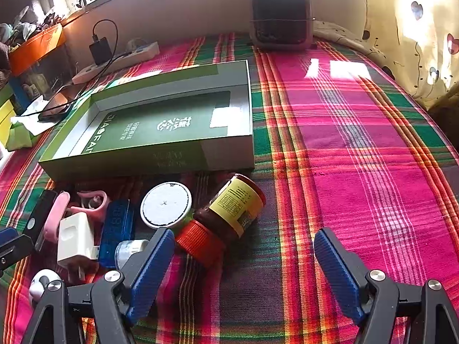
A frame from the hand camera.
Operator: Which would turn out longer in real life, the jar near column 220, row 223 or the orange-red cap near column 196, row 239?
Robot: jar
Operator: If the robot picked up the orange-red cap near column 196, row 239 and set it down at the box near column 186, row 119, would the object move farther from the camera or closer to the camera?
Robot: farther
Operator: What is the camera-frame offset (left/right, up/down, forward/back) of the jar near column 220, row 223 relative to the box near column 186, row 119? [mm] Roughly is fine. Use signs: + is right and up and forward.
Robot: (+50, -88, -114)
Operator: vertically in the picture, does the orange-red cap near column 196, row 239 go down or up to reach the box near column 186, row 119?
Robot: up
